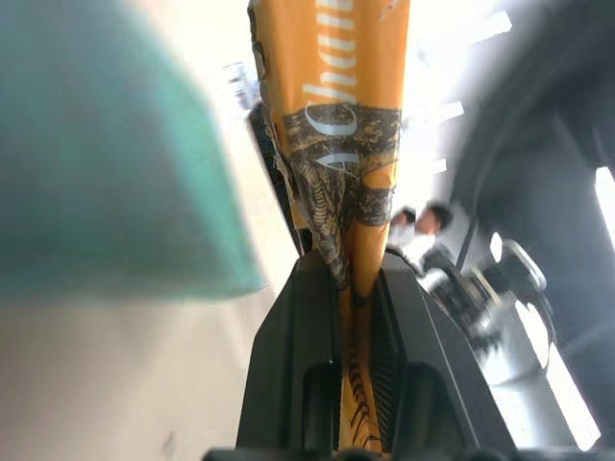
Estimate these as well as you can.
Operator: Give me the depth of the spot at pixel [327, 167].
Robot: Somewhere near 67 mm.
Operator: Give the depth of the spot at pixel [336, 115] relative to the camera.
Robot: Somewhere near 65 mm.
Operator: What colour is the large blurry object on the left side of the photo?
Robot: Teal green
Operator: Distance of the spot at pixel [363, 246] from the lens?
Robot: The camera is 70 mm from the spot at pixel [363, 246].
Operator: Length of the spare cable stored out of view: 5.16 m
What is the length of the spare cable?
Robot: 5.16 m
Operator: What distance is the spot at pixel [359, 336] from the camera at?
Robot: Close to 78 mm.
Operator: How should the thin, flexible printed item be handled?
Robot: Grip it gently to avoid creasing or tearing
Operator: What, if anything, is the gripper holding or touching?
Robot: The gripper is holding a bent orange printed item between its black fingers.
